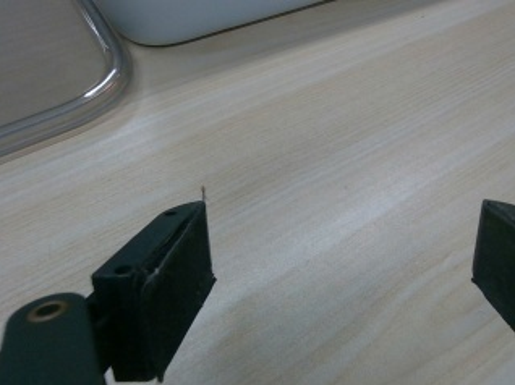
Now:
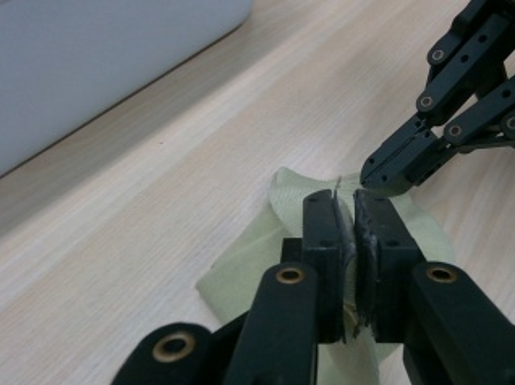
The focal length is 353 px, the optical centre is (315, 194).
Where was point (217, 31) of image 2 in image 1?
out of view
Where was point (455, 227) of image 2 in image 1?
out of view
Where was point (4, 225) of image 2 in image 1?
[299, 39]
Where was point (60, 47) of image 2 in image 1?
out of view
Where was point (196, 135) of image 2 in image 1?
[448, 16]
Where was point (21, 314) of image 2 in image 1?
[316, 96]
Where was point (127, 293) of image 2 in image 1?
[398, 104]
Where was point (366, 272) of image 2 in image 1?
on the gripper
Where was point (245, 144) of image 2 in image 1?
[491, 32]
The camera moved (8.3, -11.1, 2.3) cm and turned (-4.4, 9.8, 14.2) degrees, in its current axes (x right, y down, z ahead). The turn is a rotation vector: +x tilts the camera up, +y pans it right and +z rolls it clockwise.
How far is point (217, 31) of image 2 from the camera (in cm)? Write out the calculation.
Same point in image 1: out of view, so can't triangulate
Depth ≈ 22.9 cm
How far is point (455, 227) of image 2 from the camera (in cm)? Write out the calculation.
Same point in image 1: out of view, so can't triangulate
Depth ≈ 19.2 cm
